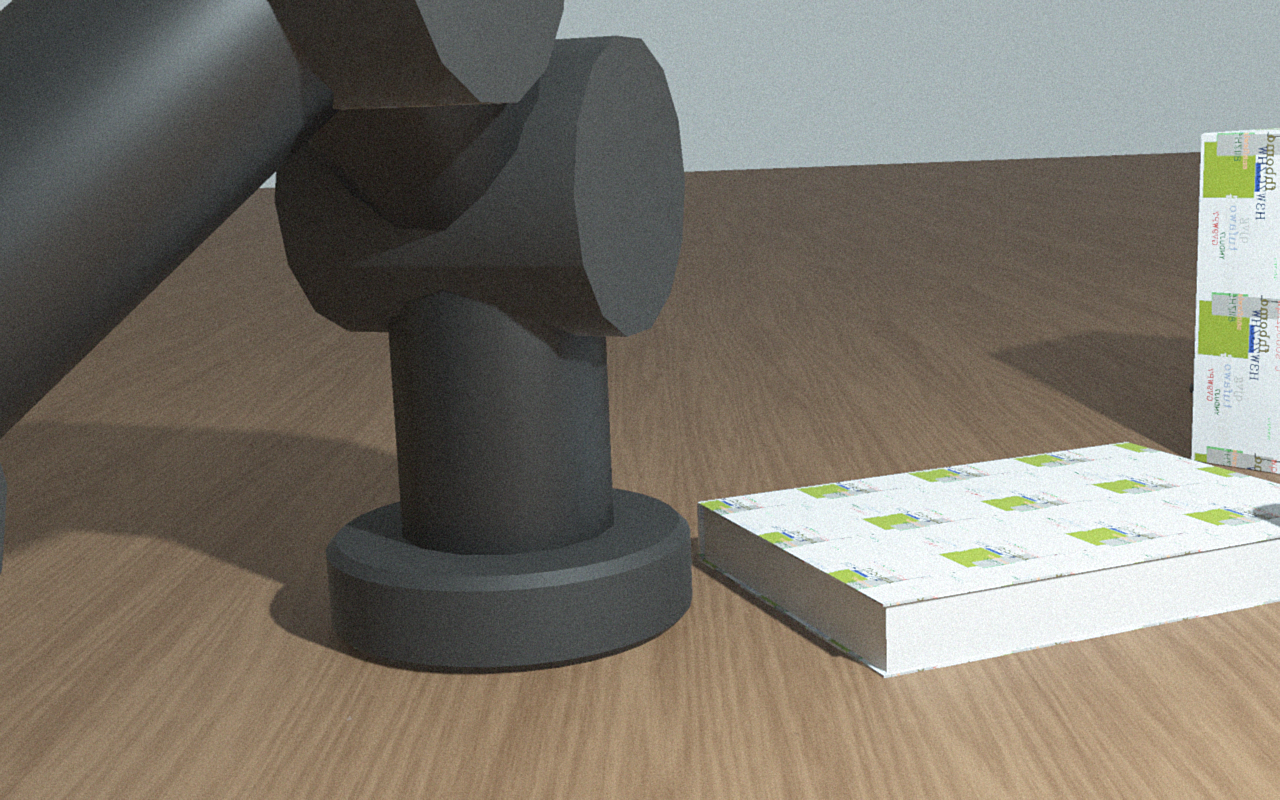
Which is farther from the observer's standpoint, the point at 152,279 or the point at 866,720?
the point at 866,720

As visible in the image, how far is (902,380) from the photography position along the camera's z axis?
104.1 centimetres

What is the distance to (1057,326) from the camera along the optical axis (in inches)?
49.71

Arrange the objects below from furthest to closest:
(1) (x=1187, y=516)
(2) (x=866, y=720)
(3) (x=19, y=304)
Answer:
1. (1) (x=1187, y=516)
2. (2) (x=866, y=720)
3. (3) (x=19, y=304)

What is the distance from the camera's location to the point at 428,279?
0.518 meters

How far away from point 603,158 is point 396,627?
17.7cm

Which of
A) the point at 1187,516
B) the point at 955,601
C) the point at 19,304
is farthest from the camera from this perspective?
the point at 1187,516

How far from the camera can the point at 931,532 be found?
575 mm

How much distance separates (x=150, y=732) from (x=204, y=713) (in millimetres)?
19

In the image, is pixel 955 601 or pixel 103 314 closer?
pixel 103 314

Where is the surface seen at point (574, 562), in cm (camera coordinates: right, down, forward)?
(-2.3, 5.7, 52.3)

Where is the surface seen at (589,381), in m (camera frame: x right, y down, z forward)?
(-0.018, -0.007, 0.542)

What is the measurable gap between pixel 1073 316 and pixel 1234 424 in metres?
0.572

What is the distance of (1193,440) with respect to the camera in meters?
0.776

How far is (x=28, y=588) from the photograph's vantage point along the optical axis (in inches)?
25.07

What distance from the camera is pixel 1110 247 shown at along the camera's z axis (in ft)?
6.284

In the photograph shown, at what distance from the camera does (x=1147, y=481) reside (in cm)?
63.9

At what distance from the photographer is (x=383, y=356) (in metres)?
1.242

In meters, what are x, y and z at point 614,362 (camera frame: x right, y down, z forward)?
(-0.020, -0.029, 1.166)

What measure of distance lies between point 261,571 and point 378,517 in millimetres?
86

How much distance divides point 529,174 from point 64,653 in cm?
25.3

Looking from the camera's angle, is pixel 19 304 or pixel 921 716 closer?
pixel 19 304
